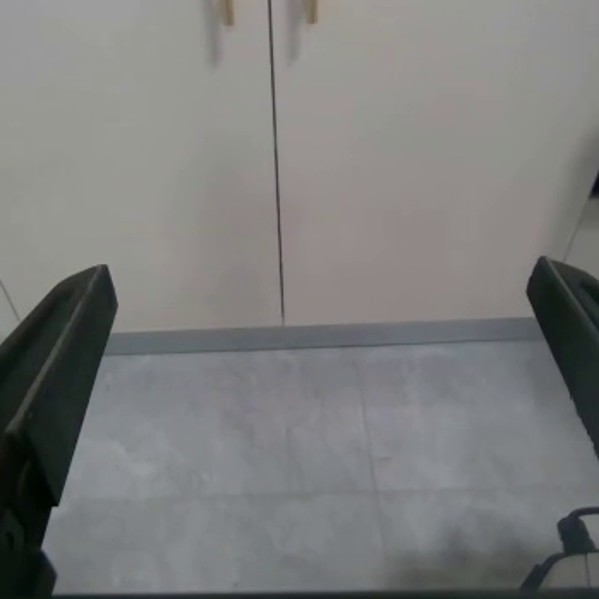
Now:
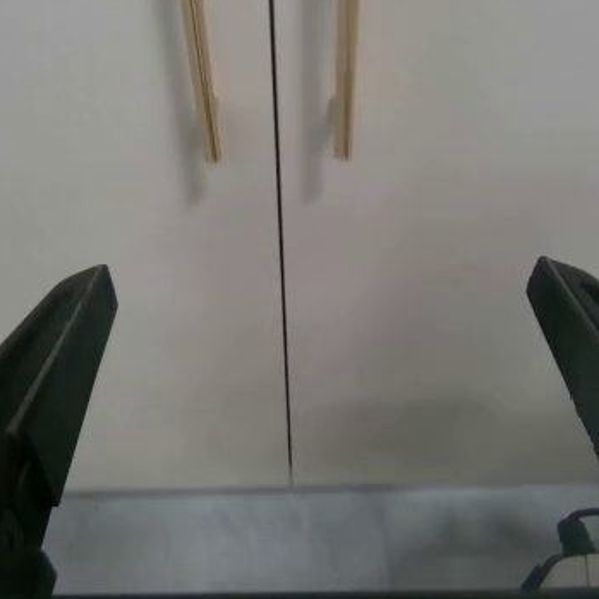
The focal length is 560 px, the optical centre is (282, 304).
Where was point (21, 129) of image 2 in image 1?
[115, 15]
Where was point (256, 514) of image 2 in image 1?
[256, 362]
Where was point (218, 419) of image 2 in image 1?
[229, 255]
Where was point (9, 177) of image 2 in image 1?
[104, 49]
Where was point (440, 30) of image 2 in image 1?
out of view
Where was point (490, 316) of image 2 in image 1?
[416, 165]
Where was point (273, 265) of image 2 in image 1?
[268, 119]
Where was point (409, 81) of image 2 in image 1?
out of view
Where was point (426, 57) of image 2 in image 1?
out of view
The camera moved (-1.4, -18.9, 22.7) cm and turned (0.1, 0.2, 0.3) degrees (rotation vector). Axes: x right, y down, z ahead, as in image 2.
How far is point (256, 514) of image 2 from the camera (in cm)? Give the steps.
In image 1: (256, 362)
Lens distortion: small
With the camera's turn undone = (256, 362) rotated by (-0.1, -0.2, -0.3) degrees = (254, 363)
Parallax in y = 363 - 514 = -151 px
Pixels from centre = 363 - 304 = 59 px
Depth = (focal length * move down - pixels from centre * move ahead) / parallax = (560 * (-18.9) - 59 * 22.7) / (-151) = (-10584 - 1339.3) / (-151) = -11923.3 / (-151) = 79.0 cm
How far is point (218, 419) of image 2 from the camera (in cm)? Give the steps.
In image 1: (229, 255)
Lens distortion: small
With the camera's turn undone = (229, 255) rotated by (-0.1, -0.2, -0.3) degrees = (227, 256)
Parallax in y = 256 - 419 = -163 px
Pixels from centre = 256 - 304 = -48 px
Depth = (focal length * move down - pixels from centre * move ahead) / parallax = (560 * (-18.9) - (-48) * 22.7) / (-163) = (-10584 - (-1089.6)) / (-163) = -9494.4 / (-163) = 58.2 cm
